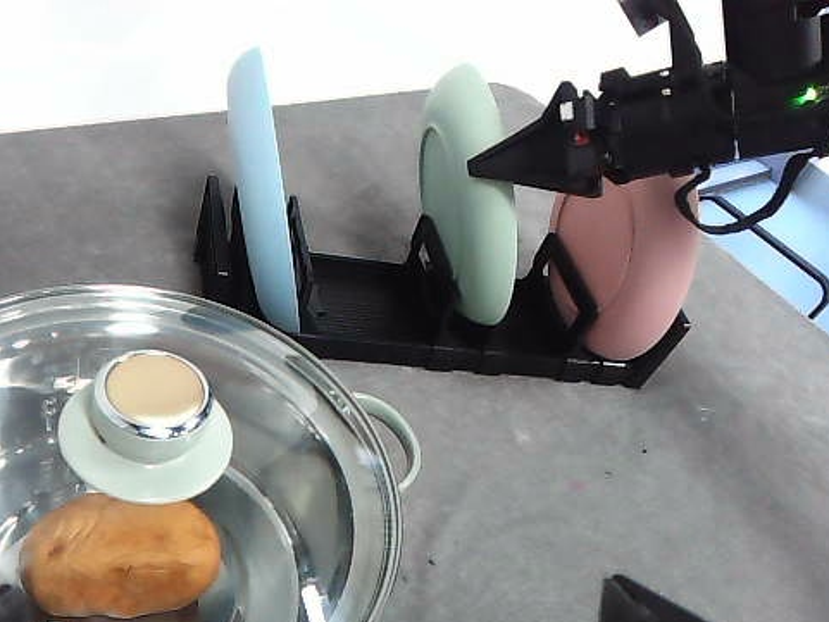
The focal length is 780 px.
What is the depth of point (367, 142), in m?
0.896
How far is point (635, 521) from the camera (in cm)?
61.0
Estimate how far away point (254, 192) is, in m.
0.500
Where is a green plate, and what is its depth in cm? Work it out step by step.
Pixel: (471, 211)
Edges: (448, 74), (486, 322)
Size in the image = √((486 − 448)² + (322 − 74)²) = 251 px
True size ≈ 18.7 cm
Depth = focal length × true size / size in the image = 780 × 18.7 / 251 = 58.1 cm
